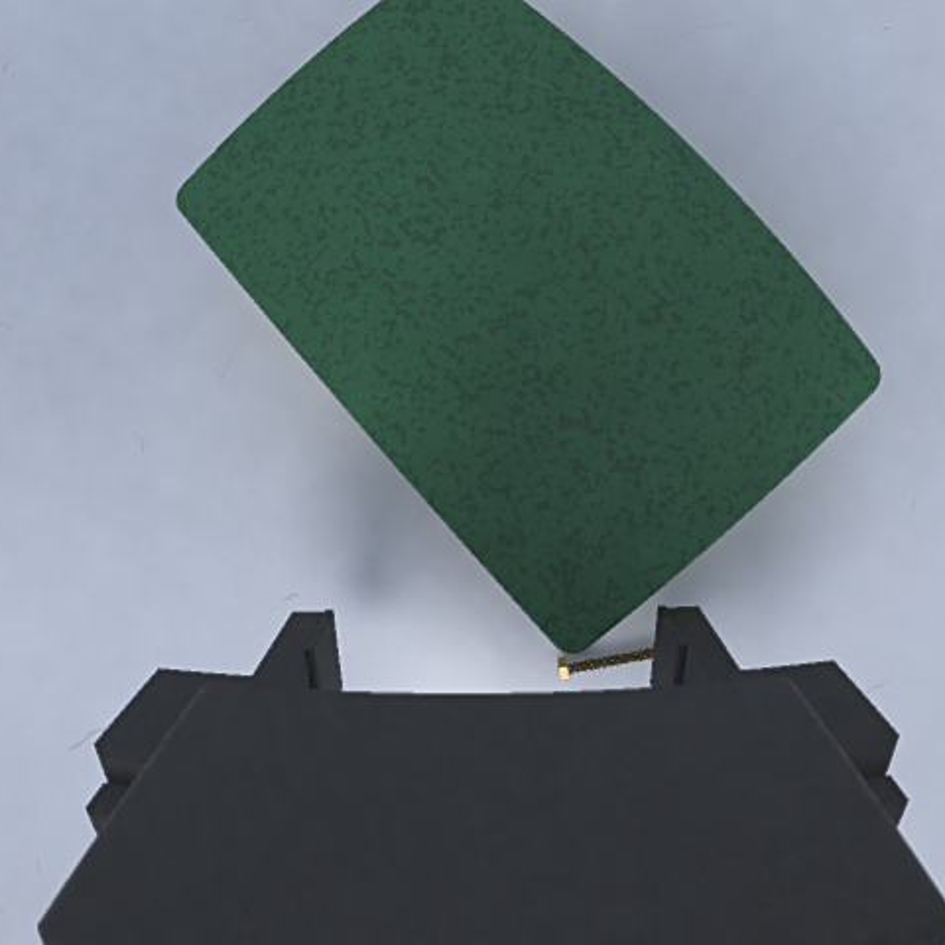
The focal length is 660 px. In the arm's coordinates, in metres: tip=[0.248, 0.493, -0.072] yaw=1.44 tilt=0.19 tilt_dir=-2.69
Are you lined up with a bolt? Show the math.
Bolt: at (601, 662)
Going straight down, the gripper lands at: (504, 621)
Gap right in the image ≈ 0.020 m
Gap up in the image ≈ -0.007 m
Image right, in the arm's axes = (cos(yaw), sin(yaw)) = (cos(1.44), sin(1.44)) = (0.130, 0.991)
Image up, in the arm's axes = (-sin(yaw), cos(yaw)) = (-0.991, 0.130)
Move = gap right × image right + gap up × image up = 0.020 × (0.130, 0.991) + (-0.007) × (-0.991, 0.130) = (0.010, 0.019) m
Target = tip + move = (0.248, 0.493) + (0.010, 0.019) = (0.258, 0.512) m
Length of the move = √(0.010² + 0.019²) = 0.021 m
Lined up (within 0.02 m)? 0.021 ≥ 0.02, so no
